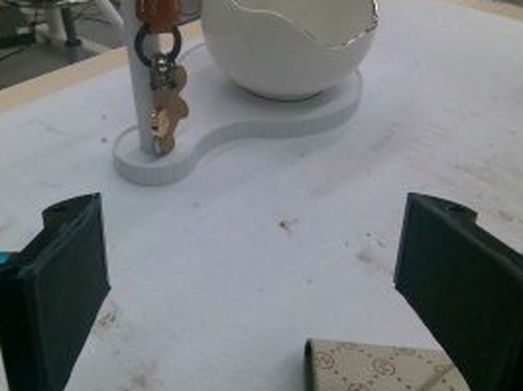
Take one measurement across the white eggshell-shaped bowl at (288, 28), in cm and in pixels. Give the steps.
Physical size ≈ 12.0 cm
Opposite edges: (205, 40), (370, 40)
Apparent size = 370 - 205 = 165 px
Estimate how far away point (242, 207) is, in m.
0.276
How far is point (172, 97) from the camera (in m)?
0.270
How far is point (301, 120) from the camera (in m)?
0.328
